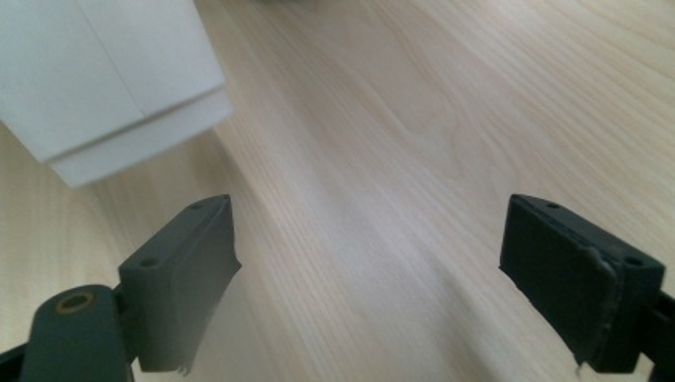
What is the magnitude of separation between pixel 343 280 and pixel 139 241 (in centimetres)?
9.6

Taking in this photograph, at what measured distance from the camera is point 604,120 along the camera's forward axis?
164 millimetres

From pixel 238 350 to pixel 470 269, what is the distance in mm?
98

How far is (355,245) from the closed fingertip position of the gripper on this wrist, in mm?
41

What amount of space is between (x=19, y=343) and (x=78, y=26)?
135 mm

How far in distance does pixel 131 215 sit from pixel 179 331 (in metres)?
0.124

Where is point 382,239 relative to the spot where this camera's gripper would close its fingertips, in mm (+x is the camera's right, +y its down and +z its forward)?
(11, 15, 37)

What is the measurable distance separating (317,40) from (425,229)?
0.437 feet

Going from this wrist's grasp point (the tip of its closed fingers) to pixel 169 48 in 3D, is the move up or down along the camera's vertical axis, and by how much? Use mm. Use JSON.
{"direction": "up", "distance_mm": 45}

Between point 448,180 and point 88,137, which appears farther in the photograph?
point 448,180

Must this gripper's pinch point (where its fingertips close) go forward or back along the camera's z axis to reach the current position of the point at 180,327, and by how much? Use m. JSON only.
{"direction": "back", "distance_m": 0.048}

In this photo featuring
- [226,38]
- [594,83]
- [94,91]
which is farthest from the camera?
[226,38]

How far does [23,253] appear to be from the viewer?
0.161 metres

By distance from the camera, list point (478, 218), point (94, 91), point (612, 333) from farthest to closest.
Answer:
1. point (478, 218)
2. point (94, 91)
3. point (612, 333)

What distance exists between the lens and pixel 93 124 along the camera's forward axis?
0.091 m

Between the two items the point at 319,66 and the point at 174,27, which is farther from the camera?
the point at 319,66

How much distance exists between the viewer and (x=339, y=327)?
135mm

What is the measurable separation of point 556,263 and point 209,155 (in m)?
0.157

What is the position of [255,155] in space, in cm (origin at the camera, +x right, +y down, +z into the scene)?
(-4.1, -1.8, 17.6)

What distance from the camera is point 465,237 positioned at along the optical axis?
14.6cm

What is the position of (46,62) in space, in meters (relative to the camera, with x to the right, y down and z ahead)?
(-0.070, -0.031, 0.083)

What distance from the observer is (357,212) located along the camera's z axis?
0.511ft

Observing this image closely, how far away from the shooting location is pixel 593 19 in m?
0.195

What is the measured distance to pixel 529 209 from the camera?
0.083m

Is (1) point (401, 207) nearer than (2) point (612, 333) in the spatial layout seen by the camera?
No

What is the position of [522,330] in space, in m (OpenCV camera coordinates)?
(0.069, 0.052, 0.128)

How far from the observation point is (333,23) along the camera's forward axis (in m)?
0.215
